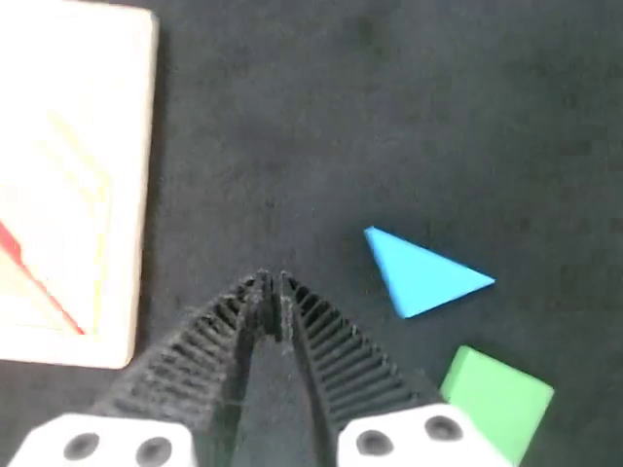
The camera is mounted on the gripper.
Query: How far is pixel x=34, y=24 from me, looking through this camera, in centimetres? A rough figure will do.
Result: 15
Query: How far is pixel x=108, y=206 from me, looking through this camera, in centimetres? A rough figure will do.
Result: 15
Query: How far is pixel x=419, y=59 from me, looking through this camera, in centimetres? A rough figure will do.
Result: 16
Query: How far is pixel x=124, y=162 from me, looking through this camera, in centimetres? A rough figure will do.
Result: 15
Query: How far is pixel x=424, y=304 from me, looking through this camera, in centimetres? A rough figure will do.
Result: 15
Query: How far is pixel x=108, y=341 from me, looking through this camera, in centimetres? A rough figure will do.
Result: 15
